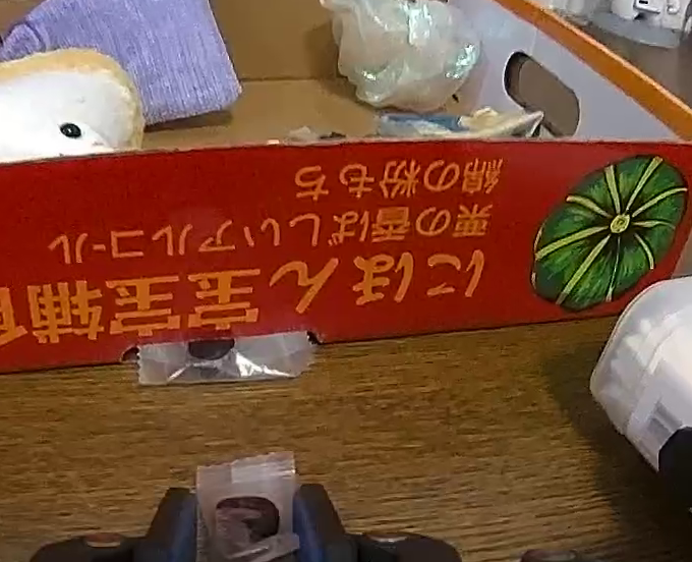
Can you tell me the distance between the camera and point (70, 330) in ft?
0.669

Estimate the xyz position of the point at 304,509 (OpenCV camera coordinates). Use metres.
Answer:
(-0.007, 0.040, 0.129)

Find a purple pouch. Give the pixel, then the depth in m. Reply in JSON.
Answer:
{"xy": [139, 40], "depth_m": 0.335}

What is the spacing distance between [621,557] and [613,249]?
0.103 metres

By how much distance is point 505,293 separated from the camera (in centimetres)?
24.1

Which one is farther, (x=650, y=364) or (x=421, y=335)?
(x=421, y=335)

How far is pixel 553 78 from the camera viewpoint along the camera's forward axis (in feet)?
1.073

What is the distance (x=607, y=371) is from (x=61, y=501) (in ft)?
0.482

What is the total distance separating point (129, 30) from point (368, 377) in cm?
21.2

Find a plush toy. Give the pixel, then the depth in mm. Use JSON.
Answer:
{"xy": [22, 123], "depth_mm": 201}

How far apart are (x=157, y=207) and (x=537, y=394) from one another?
0.126 meters

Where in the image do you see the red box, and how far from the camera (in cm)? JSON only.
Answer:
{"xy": [150, 289], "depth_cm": 20.2}

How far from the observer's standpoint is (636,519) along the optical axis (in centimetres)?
19.1

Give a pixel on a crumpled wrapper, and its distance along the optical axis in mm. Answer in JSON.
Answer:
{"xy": [397, 40], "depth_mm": 357}

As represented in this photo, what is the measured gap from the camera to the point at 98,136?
0.717ft

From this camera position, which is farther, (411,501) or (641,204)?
(641,204)

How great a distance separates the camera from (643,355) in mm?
187

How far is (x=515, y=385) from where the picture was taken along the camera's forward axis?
0.754 feet

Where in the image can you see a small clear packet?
[244, 520]

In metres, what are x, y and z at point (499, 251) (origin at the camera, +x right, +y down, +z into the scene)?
(0.047, -0.009, 0.229)

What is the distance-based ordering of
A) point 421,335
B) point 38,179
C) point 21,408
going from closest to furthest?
point 38,179
point 21,408
point 421,335

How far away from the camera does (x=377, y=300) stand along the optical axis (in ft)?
0.749
